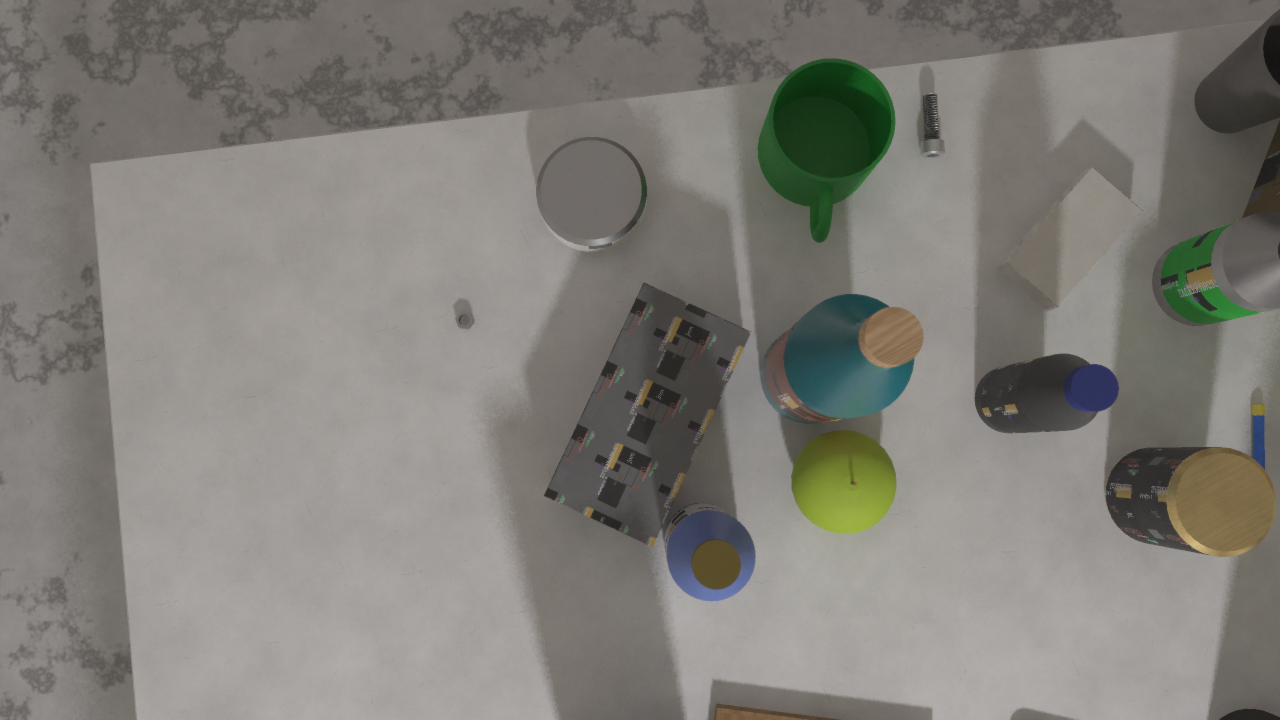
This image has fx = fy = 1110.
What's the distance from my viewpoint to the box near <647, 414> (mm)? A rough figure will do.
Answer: 803
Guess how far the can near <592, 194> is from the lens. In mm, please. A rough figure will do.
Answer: 844
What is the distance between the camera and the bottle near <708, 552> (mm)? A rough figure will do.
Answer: 678
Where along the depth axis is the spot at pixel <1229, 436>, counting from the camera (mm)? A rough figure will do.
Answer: 861
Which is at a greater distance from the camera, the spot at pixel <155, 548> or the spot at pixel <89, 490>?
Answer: spot at pixel <89, 490>
